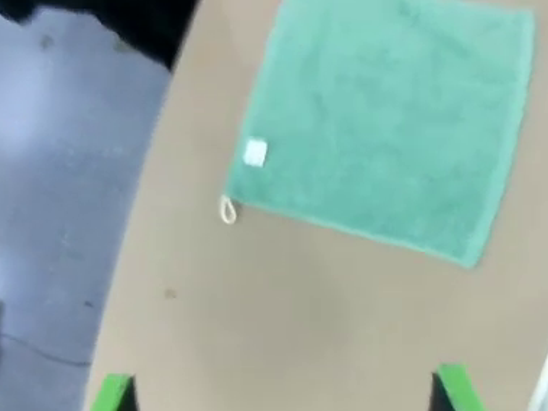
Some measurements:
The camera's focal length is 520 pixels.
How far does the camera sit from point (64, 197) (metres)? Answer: 1.921m
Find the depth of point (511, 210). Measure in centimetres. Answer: 57.9cm
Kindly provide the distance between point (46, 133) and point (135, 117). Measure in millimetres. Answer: 445mm
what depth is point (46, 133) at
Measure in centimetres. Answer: 198.8cm
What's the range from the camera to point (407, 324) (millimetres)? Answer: 606mm
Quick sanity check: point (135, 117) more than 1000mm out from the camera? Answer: yes
